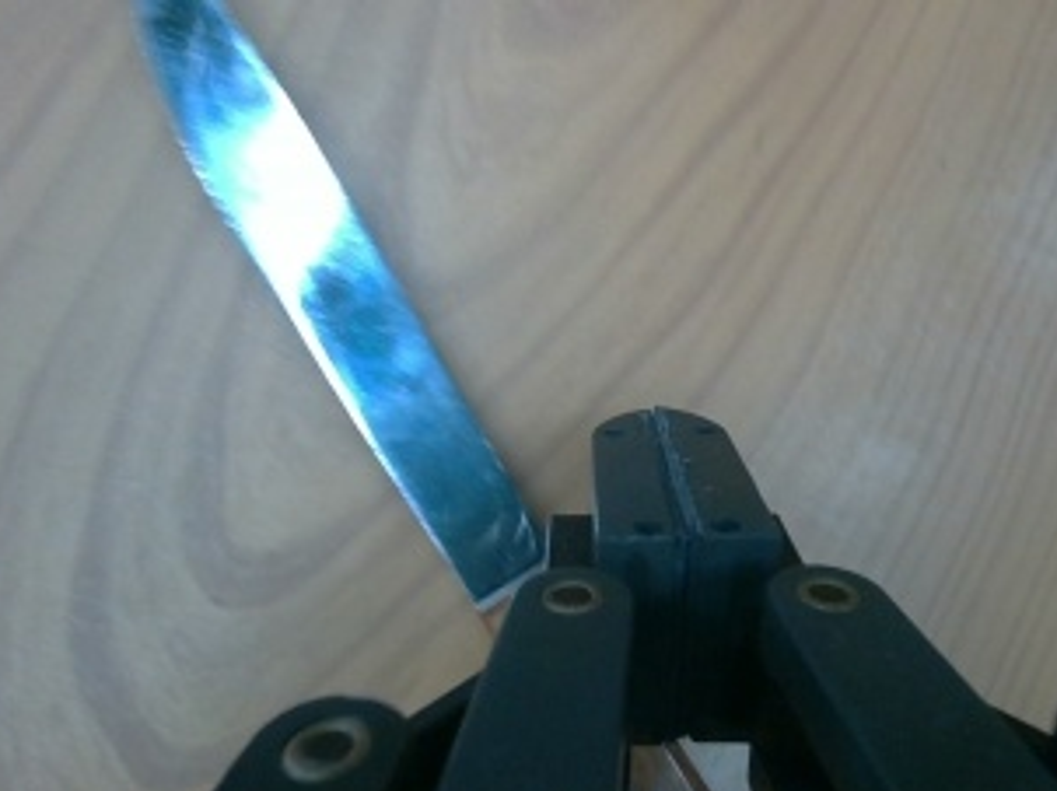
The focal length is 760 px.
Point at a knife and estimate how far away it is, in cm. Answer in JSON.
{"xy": [260, 166], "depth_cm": 10.9}
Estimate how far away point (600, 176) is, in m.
0.12
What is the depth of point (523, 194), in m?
0.12
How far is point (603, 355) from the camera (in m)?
0.12
